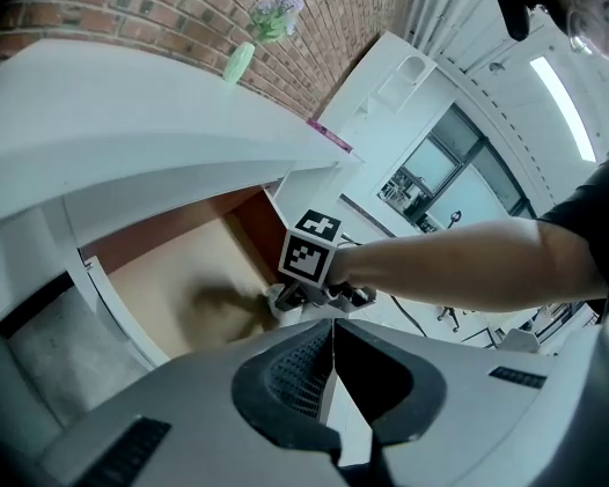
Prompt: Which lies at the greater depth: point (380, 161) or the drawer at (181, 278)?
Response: Point (380, 161)

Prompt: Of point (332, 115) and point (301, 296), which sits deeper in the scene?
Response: Point (332, 115)

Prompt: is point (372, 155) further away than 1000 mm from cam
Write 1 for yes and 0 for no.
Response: 1

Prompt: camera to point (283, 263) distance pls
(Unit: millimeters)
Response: Approximately 231 mm

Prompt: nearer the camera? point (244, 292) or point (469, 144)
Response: Point (244, 292)

